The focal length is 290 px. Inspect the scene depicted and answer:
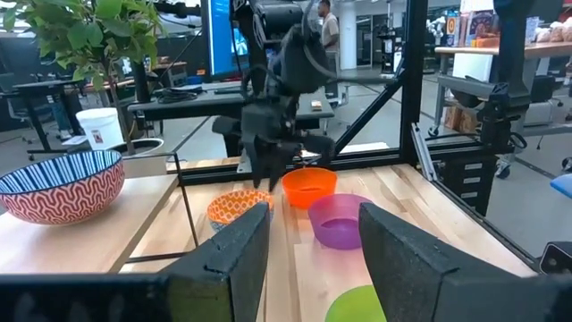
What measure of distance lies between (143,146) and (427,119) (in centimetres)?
387.7

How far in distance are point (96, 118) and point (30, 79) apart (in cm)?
189.7

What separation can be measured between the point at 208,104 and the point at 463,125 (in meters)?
3.401

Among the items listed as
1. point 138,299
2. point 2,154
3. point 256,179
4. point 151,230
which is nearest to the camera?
point 138,299

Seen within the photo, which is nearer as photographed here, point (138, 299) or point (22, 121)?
point (138, 299)

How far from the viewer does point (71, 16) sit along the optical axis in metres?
0.474

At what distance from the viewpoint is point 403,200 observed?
0.591 metres

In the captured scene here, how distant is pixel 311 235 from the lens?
50.7cm

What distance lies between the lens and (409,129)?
2.390ft

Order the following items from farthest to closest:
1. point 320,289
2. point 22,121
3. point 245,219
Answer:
point 22,121
point 320,289
point 245,219

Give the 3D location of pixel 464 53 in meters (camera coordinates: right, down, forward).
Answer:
(1.764, -1.109, 2.878)

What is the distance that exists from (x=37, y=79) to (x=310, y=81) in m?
5.632

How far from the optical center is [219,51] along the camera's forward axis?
97.0 centimetres

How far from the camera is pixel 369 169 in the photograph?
2.468 feet

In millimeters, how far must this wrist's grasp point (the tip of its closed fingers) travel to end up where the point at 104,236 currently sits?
281

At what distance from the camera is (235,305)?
0.063m

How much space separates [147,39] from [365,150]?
0.602m

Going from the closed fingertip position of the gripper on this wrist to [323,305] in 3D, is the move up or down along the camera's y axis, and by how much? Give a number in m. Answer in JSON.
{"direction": "down", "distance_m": 0.162}

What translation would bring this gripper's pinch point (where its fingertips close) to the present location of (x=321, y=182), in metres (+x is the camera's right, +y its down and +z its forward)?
(0.063, 0.023, 0.536)

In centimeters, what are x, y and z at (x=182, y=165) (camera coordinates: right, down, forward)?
(-31.2, 0.6, 85.2)

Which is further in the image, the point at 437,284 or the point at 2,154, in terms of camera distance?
the point at 2,154

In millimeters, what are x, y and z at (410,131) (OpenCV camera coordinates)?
(308, -83, 729)

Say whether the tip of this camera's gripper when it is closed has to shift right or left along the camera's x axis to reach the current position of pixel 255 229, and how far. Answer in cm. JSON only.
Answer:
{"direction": "left", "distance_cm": 1.9}

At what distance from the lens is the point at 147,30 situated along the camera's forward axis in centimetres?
57.2

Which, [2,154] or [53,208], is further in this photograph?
[2,154]

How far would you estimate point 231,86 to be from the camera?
55.55 inches

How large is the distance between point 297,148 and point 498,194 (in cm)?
243.3
